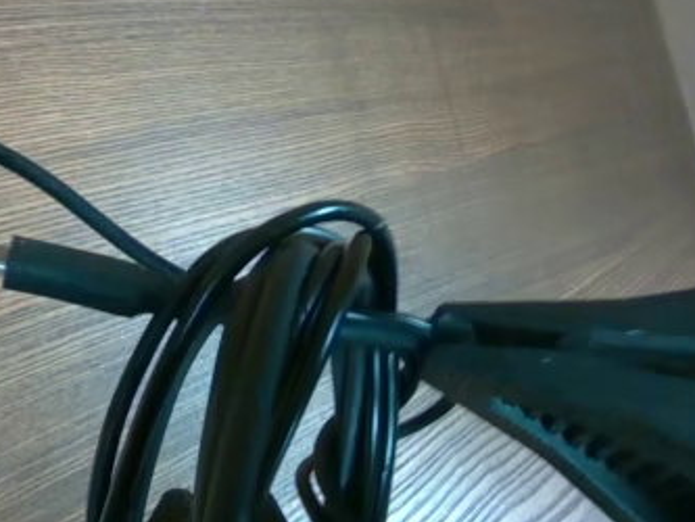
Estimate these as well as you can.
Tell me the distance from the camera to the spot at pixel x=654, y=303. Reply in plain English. 131 millimetres from the camera.
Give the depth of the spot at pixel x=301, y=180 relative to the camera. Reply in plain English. 365 millimetres, roughly.
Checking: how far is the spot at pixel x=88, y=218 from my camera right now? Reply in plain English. I'd say 260 millimetres.
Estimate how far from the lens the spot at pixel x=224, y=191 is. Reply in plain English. Approximately 324 millimetres.
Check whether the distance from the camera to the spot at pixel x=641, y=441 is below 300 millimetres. Yes.
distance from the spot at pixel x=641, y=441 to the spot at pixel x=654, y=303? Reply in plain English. It's about 26 millimetres.
